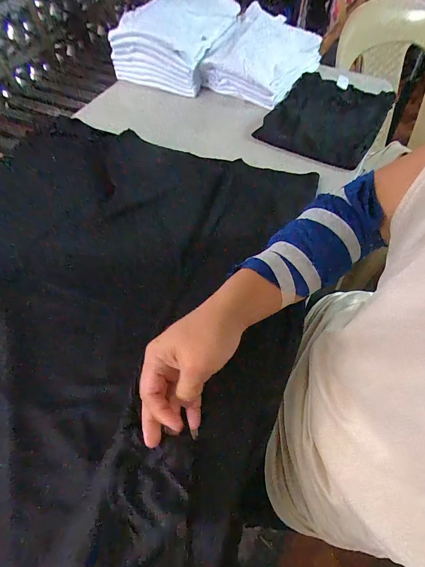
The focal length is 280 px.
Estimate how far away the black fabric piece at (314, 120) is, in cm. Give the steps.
Edges: (252, 136), (395, 94)
Real span ≈ 30.9 cm
Span in pixels = √((395 − 252)² + (136 − 94)²) = 149 px
Depth = focal length × real span ÷ span in pixels = 280 × 30.9 ÷ 149 = 58.1 cm
